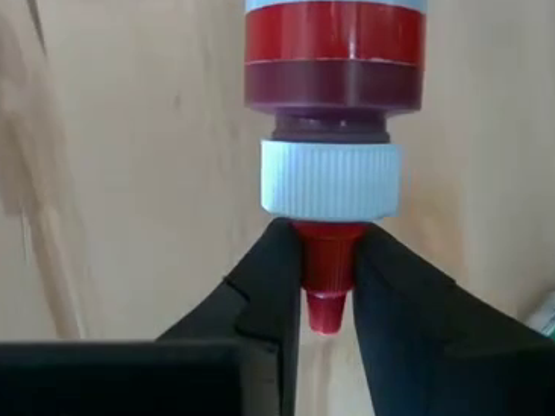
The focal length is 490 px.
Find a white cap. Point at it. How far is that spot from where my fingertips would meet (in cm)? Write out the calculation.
Where the fingertips would meet: pixel (324, 241), depth ≈ 11.0 cm
White cap: pixel (329, 182), depth ≈ 8.6 cm
Forward = object depth − fingertip depth = 8.6 − 11.0 = -2.4 cm
Right of the fingertips ≈ -0.1 cm
Down from the fingertips ≈ -1.4 cm
Total distance = √(forward² + right² + down²) = √((-2.4)² + (-0.1)² + (-1.4)²) = 2.8 cm
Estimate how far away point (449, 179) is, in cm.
18.0
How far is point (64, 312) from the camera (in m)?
0.162
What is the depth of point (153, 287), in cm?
16.6
